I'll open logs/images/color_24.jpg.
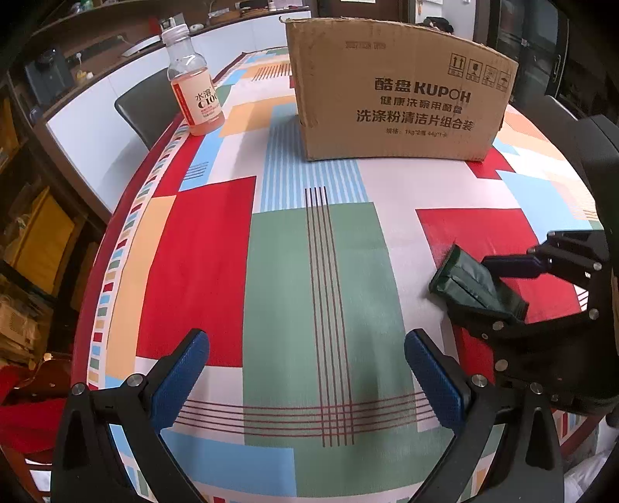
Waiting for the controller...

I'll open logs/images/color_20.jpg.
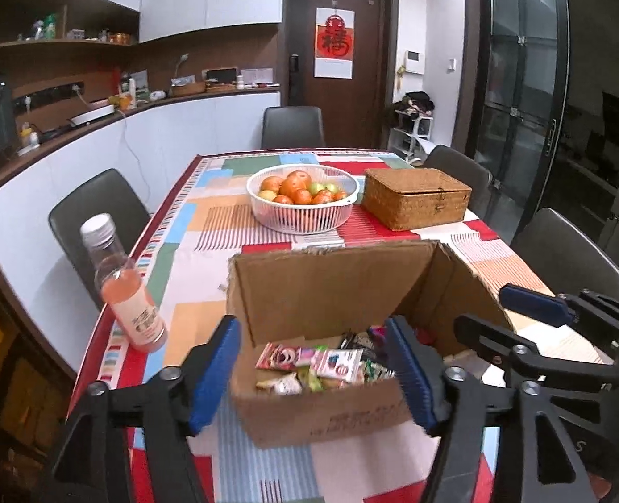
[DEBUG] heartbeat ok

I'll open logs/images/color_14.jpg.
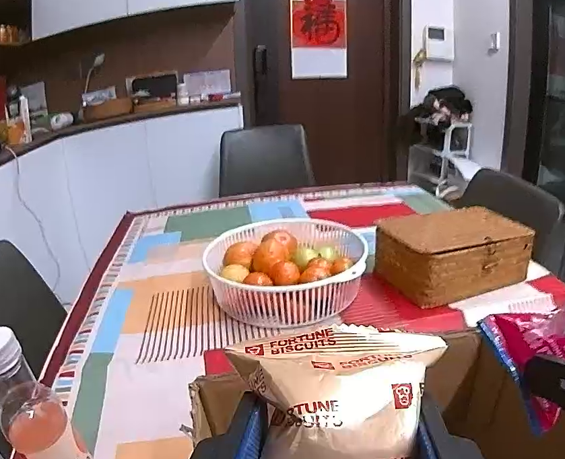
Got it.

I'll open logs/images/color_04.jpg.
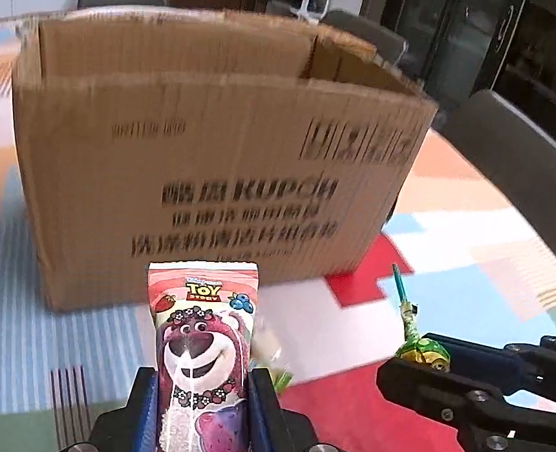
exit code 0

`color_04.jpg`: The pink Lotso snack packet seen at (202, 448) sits 97 millimetres from the camera.
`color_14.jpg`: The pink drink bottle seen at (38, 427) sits 263 millimetres from the camera.
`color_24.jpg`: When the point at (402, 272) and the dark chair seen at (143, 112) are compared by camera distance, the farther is the dark chair seen at (143, 112).
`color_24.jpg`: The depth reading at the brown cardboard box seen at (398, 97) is 165 millimetres.
